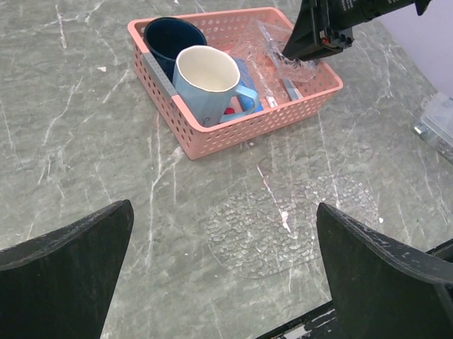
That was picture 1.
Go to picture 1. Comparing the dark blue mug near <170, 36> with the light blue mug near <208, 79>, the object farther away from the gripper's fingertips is the dark blue mug.
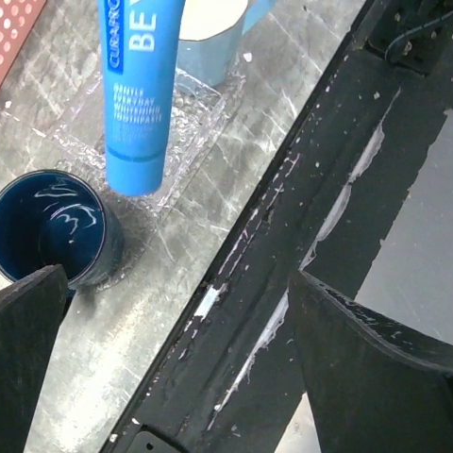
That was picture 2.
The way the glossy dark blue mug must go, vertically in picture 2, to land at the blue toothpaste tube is up.
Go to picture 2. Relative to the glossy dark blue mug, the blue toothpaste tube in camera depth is closer.
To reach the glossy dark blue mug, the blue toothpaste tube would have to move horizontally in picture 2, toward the left.
